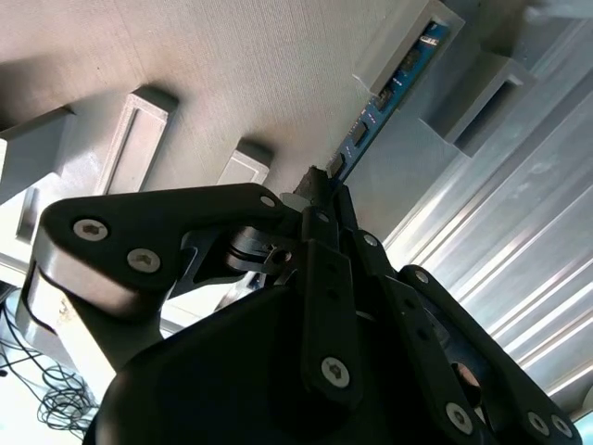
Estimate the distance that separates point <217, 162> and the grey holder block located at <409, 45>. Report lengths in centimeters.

9.5

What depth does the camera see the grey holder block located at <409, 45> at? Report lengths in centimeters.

12.5

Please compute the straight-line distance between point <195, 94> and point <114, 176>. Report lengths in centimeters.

5.4

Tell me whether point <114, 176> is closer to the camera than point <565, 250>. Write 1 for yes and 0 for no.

1

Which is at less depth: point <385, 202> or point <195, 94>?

point <195, 94>

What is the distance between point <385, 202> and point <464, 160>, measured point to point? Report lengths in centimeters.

4.2

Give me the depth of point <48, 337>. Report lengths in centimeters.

8.2

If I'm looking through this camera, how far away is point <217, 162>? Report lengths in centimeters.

17.2

